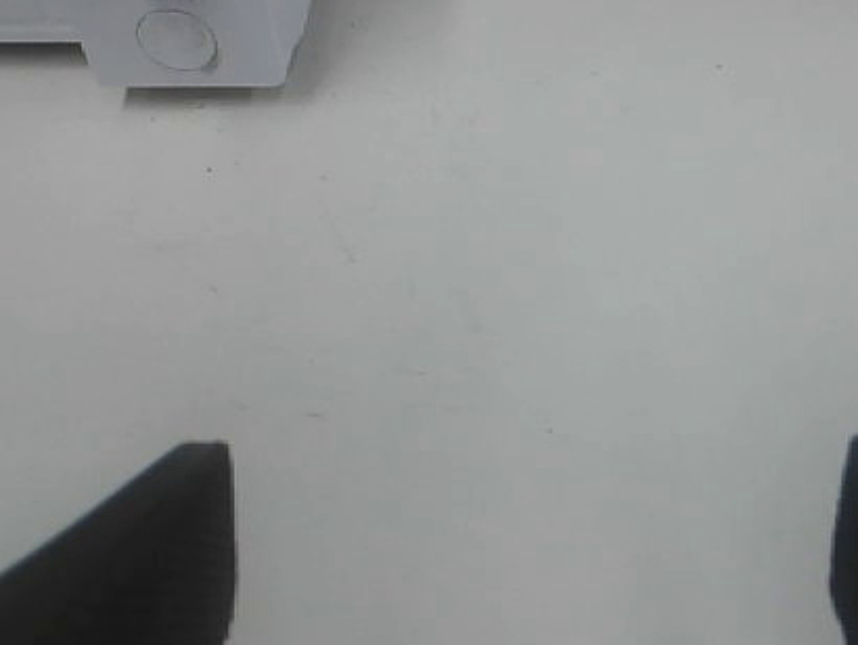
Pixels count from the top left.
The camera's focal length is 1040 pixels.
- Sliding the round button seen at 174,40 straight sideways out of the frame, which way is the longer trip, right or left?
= right
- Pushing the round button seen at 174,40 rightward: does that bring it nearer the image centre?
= yes
